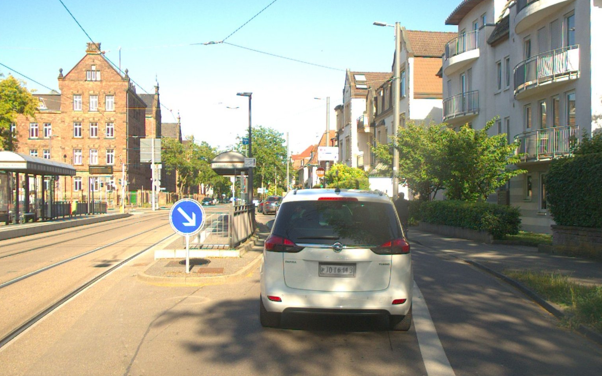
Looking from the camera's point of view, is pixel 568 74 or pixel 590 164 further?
pixel 568 74

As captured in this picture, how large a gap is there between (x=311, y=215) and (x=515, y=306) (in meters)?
4.09

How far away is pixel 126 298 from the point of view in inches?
382

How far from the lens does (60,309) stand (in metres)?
8.85

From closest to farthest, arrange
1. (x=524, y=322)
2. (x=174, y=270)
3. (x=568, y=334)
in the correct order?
(x=568, y=334), (x=524, y=322), (x=174, y=270)

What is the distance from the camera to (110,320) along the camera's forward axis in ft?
26.4

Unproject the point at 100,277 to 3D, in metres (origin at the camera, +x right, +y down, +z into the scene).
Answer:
(-3.96, 1.69, 12.58)

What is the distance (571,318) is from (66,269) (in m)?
10.3

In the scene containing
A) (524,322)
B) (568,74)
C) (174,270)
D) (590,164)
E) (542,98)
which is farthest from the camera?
(542,98)

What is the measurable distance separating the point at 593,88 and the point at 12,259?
19136 millimetres

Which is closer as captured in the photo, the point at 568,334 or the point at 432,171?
the point at 568,334

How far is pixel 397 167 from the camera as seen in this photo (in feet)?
104

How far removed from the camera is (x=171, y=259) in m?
14.3

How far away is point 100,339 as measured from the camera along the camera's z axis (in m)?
7.03

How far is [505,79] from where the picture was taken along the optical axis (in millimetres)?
30682

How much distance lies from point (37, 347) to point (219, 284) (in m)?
4.92

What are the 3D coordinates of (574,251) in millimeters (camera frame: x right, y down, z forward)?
(6616, 1475, 15364)

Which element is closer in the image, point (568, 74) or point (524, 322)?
point (524, 322)

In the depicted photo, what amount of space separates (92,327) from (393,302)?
3.60 metres

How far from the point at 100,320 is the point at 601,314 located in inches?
243

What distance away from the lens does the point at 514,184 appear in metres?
28.4

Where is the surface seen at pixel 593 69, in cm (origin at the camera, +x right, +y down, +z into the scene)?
(1018, -392, 2211)

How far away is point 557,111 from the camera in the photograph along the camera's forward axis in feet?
82.1
